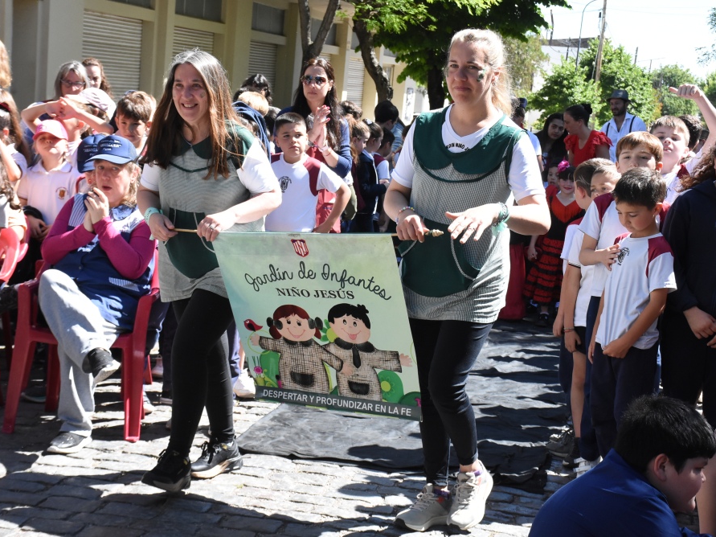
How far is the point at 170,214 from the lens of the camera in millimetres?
4132

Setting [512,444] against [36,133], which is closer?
[512,444]

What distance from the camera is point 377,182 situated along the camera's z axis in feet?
30.3

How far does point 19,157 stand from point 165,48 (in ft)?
37.2

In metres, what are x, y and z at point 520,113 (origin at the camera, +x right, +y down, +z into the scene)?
(2.52, -2.40, 13.83)

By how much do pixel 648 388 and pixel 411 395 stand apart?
124 cm

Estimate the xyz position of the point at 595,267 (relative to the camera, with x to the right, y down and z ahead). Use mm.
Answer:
(1250, -6, 4690)

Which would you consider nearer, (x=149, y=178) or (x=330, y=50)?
(x=149, y=178)

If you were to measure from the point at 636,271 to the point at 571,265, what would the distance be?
0.70 m

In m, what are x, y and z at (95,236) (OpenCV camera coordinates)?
(-1.47, -0.18, 5.01)

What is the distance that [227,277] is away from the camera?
12.9 feet

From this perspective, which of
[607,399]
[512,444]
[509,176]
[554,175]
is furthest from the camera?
[554,175]

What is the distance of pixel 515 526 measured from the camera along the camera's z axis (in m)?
3.99

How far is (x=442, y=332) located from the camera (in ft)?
12.1

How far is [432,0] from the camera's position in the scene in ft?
59.2

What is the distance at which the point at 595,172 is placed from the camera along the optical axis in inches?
202

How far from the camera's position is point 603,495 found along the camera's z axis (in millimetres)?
2567

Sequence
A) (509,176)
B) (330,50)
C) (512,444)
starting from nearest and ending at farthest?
(509,176) → (512,444) → (330,50)

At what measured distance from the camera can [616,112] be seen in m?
11.1

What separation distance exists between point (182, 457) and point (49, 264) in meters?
1.66

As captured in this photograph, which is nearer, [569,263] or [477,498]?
[477,498]

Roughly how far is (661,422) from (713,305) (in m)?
1.74

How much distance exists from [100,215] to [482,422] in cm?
263
